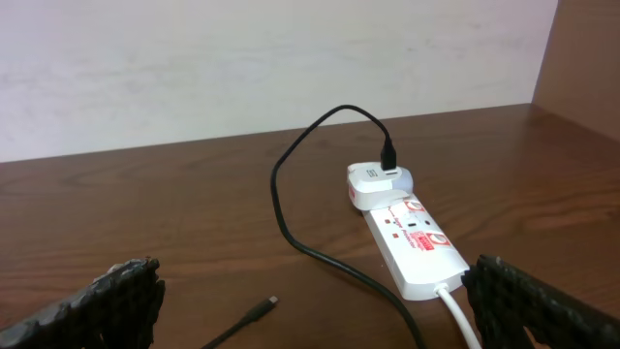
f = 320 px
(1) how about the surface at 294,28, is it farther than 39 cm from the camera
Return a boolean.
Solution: true
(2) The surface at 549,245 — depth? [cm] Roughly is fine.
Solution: 32 cm
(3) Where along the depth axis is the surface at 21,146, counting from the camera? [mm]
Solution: 572 mm
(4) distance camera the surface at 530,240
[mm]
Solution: 323 mm
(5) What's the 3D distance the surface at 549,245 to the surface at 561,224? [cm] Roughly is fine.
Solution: 4 cm
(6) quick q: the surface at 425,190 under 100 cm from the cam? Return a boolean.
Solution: true
